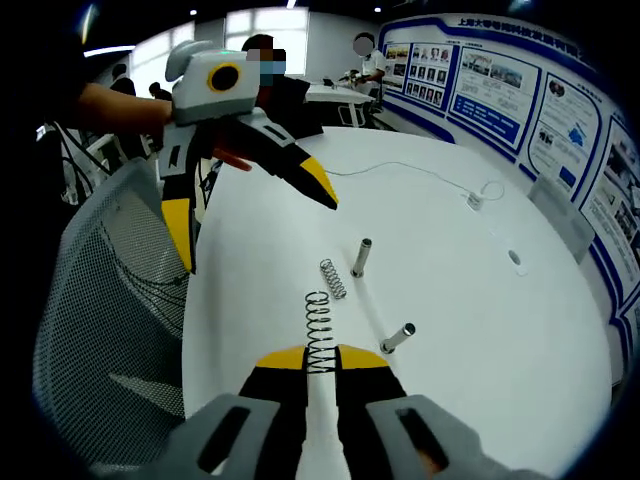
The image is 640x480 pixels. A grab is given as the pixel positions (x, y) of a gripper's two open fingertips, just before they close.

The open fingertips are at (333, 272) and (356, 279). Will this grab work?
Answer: No

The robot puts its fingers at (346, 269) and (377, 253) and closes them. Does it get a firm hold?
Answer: Yes

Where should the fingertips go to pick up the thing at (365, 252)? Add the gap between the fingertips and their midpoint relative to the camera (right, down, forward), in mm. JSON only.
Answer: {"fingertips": [[350, 257], [371, 262]], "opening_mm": 27, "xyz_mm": [44, 15, 247]}

